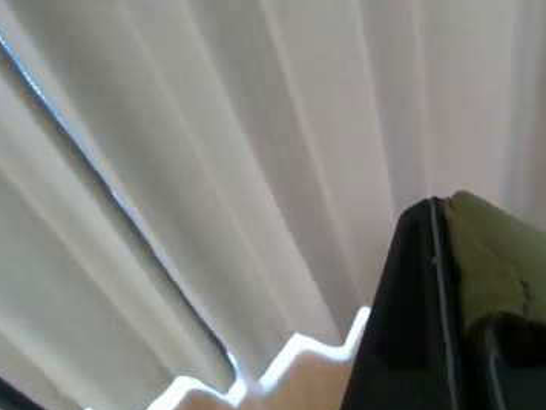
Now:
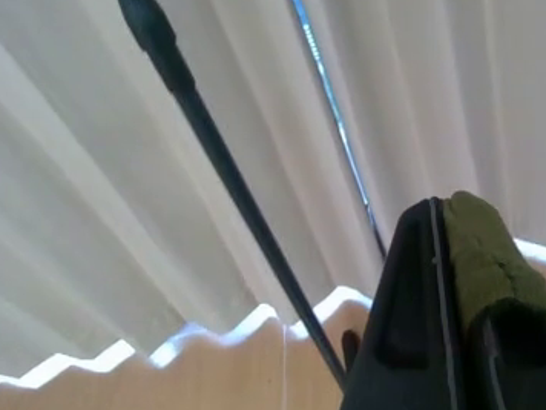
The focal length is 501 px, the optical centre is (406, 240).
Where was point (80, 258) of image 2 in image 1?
out of view
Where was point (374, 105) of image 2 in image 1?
[177, 202]
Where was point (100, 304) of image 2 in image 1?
out of view
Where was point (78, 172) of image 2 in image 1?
out of view
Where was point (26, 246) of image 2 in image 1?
out of view
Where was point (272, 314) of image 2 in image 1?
out of view
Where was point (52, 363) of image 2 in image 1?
out of view
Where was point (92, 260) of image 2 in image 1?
out of view
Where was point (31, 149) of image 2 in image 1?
out of view
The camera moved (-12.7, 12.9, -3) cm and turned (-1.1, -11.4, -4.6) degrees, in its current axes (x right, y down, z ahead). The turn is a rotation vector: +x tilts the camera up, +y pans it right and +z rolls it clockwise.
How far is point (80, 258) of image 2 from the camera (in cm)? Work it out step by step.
Match in image 1: out of view, so can't triangulate
Depth by eye ≈ 95.0 cm
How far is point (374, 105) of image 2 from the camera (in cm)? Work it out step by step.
Match in image 1: (177, 202)
Lens distortion: small
Corrected for the turn = (177, 202) rotated by (1.1, 11.4, 4.6) degrees = (292, 182)
Shift in x = 292 - 374 = -82 px
Pixels from centre = 292 - 406 = -114 px
Depth = (focal length · move right - pixels from centre · move ahead) / shift = (501 · (-12.7) - (-114) · (-3)) / (-82) = (-6362.7 - 342) / (-82) = -6704.7 / (-82) = 81.8 cm
